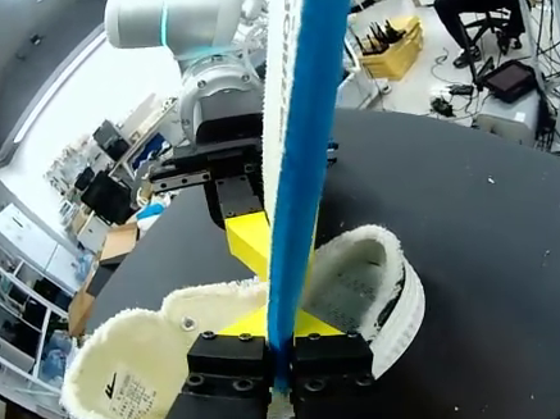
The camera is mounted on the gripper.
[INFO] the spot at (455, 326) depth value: 12.6 cm.
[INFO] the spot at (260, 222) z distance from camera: 13.4 cm.
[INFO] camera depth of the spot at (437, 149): 21.7 cm.
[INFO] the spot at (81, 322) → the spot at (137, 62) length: 406.3 cm.
